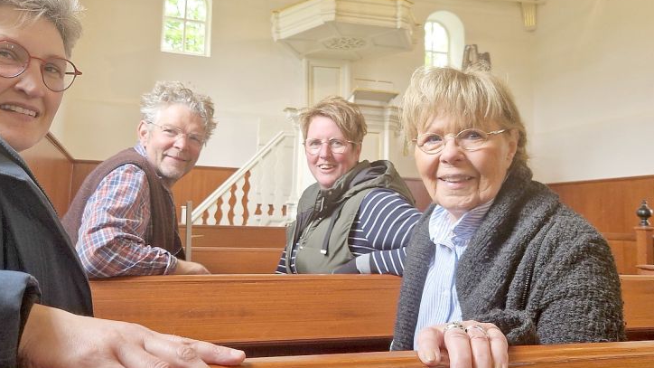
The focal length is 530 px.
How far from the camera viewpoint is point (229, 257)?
2806 mm

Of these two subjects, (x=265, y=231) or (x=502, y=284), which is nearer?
(x=502, y=284)

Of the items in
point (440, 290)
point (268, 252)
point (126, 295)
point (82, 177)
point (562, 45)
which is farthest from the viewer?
point (562, 45)

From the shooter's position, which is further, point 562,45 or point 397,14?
point 562,45

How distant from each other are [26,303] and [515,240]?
89cm

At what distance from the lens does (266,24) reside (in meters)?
9.16

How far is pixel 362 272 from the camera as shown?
1926 mm

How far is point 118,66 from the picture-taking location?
27.2 feet

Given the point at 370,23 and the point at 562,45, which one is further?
the point at 562,45

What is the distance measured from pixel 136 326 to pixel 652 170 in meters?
9.38

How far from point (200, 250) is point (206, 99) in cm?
83

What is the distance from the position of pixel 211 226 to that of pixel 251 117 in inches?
147

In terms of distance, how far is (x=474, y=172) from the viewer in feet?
4.09

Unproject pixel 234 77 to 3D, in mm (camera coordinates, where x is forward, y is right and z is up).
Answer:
(8906, -1560, 1788)

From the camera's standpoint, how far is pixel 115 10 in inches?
328

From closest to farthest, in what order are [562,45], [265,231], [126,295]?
[126,295] → [265,231] → [562,45]

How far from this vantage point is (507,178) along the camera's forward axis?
1.28 metres

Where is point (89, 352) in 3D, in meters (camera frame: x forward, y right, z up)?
(0.57, -0.26, -0.18)

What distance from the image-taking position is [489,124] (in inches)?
49.3

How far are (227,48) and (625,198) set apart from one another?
6.95 m

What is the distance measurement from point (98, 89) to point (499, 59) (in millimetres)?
7274

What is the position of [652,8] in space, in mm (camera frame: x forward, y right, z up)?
(8361, 4983, 2682)

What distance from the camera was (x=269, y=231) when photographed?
18.3 ft
